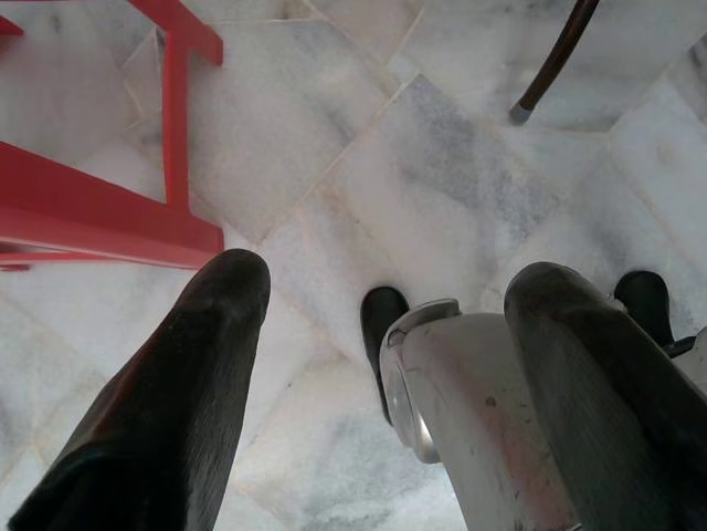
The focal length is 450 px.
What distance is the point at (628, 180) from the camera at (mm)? around 620 millimeters
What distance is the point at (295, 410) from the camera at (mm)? around 642 millimeters
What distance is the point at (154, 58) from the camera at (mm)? around 629 millimeters
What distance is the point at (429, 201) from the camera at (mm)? around 630 millimeters
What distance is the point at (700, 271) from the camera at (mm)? around 618 millimeters
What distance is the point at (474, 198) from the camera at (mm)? around 628 millimeters
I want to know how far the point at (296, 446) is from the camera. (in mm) around 643 millimeters
